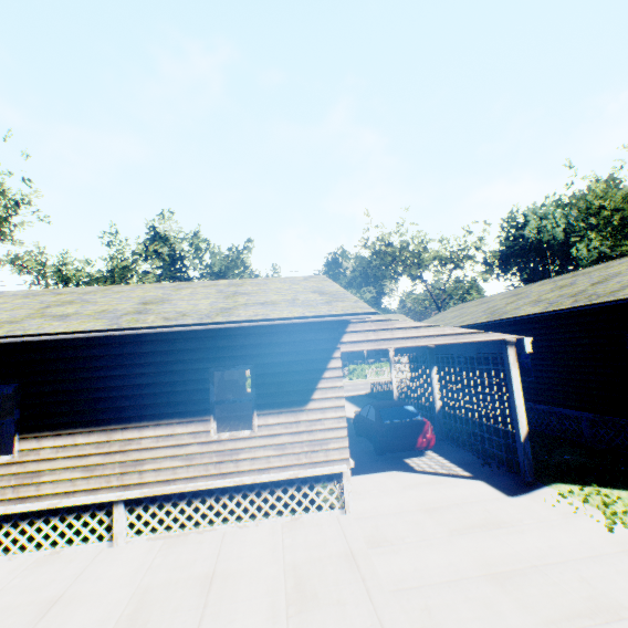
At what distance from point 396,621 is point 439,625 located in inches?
22.2

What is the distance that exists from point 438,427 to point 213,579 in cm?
998

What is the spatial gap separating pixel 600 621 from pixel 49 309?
12099mm

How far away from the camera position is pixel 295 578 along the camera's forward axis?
606 cm

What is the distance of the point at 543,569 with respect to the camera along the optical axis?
5.74m

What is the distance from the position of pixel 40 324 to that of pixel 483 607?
9276mm

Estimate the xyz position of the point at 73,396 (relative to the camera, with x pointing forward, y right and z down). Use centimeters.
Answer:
(787, -529, 182)

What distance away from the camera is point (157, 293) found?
36.2ft

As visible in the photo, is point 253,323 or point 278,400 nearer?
point 253,323

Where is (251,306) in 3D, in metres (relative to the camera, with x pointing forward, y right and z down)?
(8.47, -1.49, -0.17)

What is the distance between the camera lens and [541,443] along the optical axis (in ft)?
40.6

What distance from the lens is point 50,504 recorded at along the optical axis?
24.5 feet

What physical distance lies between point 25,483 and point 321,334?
7.02 m

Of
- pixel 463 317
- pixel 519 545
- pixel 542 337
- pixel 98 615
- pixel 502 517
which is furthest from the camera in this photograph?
pixel 463 317

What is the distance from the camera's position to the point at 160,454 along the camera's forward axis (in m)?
7.94

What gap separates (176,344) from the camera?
8.25 metres

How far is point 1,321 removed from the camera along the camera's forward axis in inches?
310

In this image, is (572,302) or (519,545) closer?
(519,545)

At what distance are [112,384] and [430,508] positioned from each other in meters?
7.75

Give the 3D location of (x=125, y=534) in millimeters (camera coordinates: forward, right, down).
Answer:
(7765, -4049, 4745)

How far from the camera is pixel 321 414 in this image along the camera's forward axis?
8442 mm

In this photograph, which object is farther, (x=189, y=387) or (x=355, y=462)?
(x=355, y=462)

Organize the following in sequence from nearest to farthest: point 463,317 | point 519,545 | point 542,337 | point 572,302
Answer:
1. point 519,545
2. point 572,302
3. point 542,337
4. point 463,317
